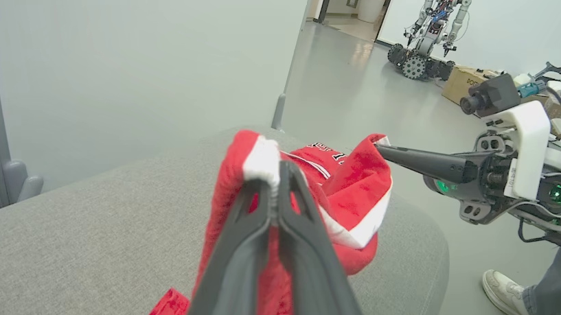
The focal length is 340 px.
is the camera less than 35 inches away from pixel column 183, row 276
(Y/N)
Y.

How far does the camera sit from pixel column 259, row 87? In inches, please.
I'd estimate 48.0 inches.

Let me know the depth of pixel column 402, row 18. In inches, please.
Approximately 150.6 inches.

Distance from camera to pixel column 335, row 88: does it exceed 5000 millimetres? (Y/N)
N.

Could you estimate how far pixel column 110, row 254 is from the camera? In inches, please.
I'd say 15.2 inches.

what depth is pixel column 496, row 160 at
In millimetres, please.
Somewhere near 286 millimetres.

